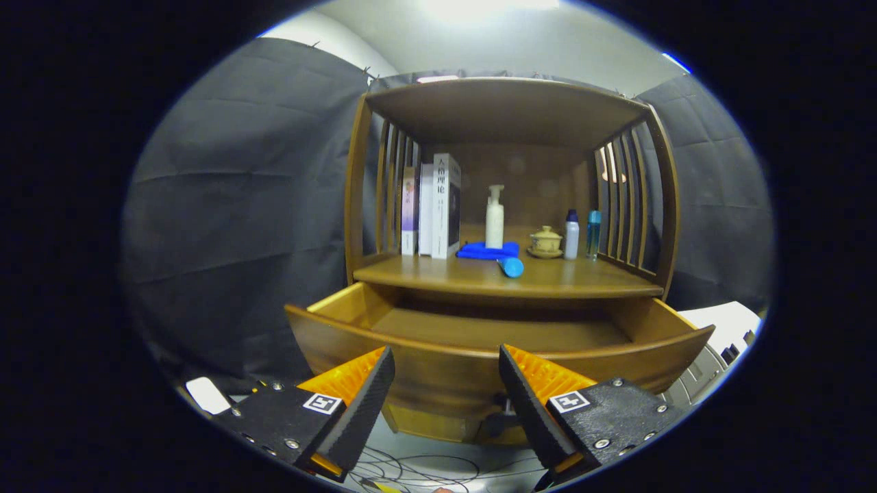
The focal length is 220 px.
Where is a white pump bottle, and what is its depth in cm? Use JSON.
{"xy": [495, 220], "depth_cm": 53.1}
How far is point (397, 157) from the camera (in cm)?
49.4
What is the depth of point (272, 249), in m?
0.713
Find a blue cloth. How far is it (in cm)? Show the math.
Pixel: (473, 250)
Opposite edges: (458, 250), (519, 250)
Size in the image = 519 - 458 = 61 px
True size ≈ 14.1 cm
Depth = focal length × true size / size in the image = 220 × 14.1 / 61 = 50.9 cm
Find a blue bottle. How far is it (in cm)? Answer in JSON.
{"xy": [595, 213], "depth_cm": 47.4}
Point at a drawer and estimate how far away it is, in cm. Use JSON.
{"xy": [613, 337], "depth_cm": 29.7}
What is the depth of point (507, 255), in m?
0.487
